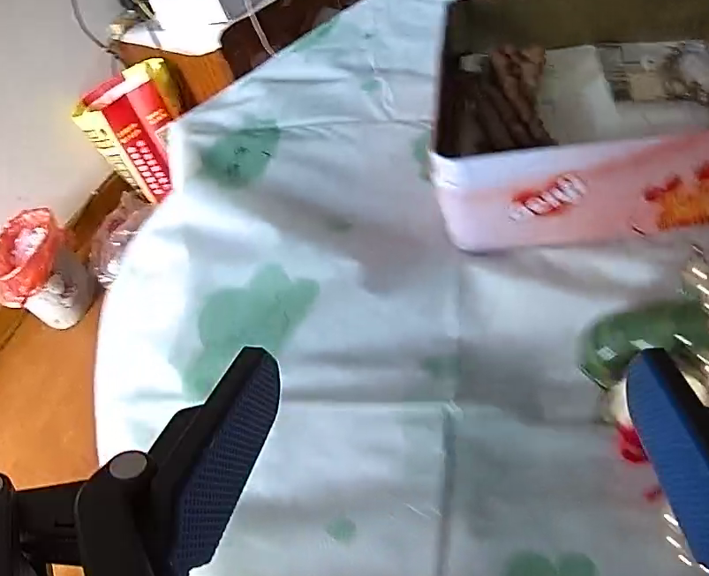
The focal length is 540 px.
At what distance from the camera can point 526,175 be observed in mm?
181

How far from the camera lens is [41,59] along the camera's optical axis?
1119 mm

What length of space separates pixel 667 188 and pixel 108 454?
0.252 metres

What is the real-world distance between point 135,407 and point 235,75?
40.34 inches

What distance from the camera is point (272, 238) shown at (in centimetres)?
23.3

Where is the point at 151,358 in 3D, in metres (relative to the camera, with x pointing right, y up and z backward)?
(-0.088, -0.032, -0.222)

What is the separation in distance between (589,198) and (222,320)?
0.491 ft

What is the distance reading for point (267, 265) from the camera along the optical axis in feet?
0.738

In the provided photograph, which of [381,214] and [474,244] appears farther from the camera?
[381,214]

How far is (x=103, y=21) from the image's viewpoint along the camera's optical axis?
47.17 inches

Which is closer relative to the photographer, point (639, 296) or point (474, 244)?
point (639, 296)

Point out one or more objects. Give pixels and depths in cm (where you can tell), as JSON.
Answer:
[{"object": "green bangle", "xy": [631, 339]}, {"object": "cloth-covered bench", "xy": [356, 308], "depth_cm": 20.2}, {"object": "open pink tin", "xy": [657, 193], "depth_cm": 17.6}]

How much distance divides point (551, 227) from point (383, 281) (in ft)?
0.222

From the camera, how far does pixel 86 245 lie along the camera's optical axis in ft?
4.376

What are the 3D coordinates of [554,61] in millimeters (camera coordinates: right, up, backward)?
(113, 130, -279)

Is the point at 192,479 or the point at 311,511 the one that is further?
the point at 311,511

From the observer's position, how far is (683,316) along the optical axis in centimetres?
13.1

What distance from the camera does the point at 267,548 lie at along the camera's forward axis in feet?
0.499
